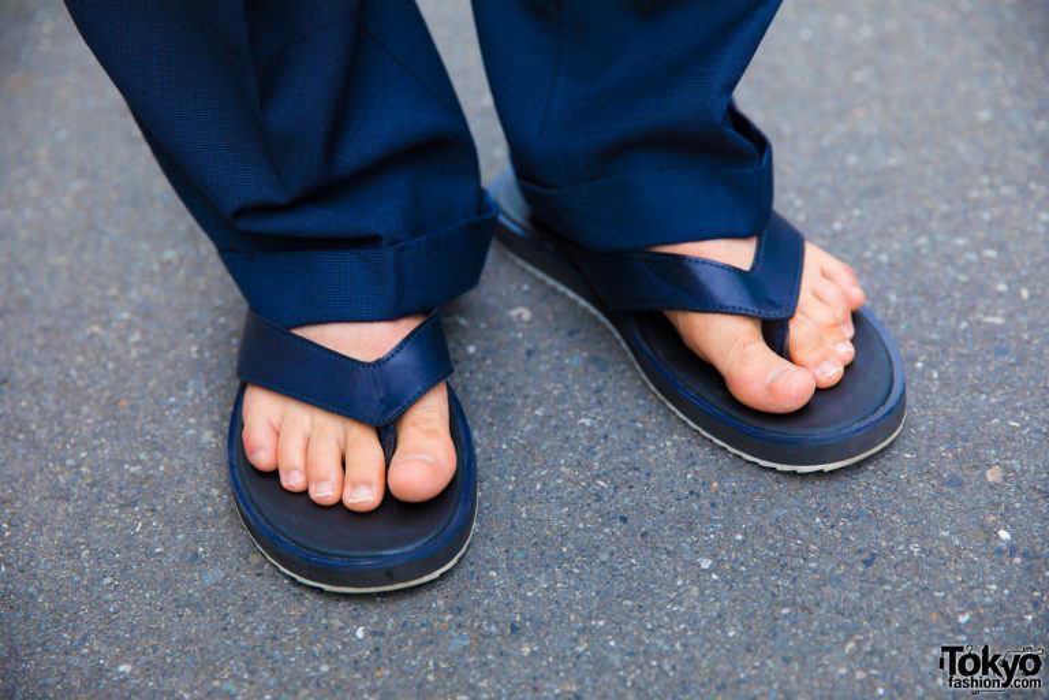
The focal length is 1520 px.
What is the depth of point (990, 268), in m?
0.803
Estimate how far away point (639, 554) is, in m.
0.679
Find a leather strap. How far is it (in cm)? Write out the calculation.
Location: (706, 280)
Edges: (586, 275), (799, 283)
Size in the image = √((799 − 586)² + (283 − 275)²) = 213 px
True size ≈ 10.0 cm
Distance = focal length × true size / size in the image = 1520 × 10.0 / 213 = 71.4 cm
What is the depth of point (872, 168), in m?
0.879
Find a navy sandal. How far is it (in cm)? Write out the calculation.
Location: (721, 290)
Edges: (492, 187), (898, 434)
Size in the image = √((898 − 492)² + (434 − 187)²) = 475 px
True size ≈ 22.3 cm
Distance = focal length × true size / size in the image = 1520 × 22.3 / 475 = 71.4 cm
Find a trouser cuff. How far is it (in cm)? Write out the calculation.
Location: (365, 276)
Edges: (245, 295), (485, 254)
Size in the image = √((485 − 245)² + (295 − 254)²) = 243 px
True size ≈ 11.3 cm
Distance = focal length × true size / size in the image = 1520 × 11.3 / 243 = 70.7 cm
